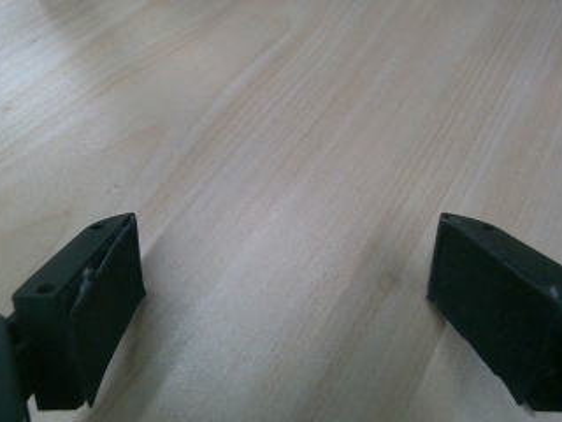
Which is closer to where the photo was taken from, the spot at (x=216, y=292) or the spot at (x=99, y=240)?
The spot at (x=99, y=240).

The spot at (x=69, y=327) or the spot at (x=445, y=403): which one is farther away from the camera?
The spot at (x=445, y=403).

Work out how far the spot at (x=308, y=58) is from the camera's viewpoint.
150 millimeters.

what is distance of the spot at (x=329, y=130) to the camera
134 millimeters.

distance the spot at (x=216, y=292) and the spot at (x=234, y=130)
57 millimeters.

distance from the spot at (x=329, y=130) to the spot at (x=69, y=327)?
102 millimeters.

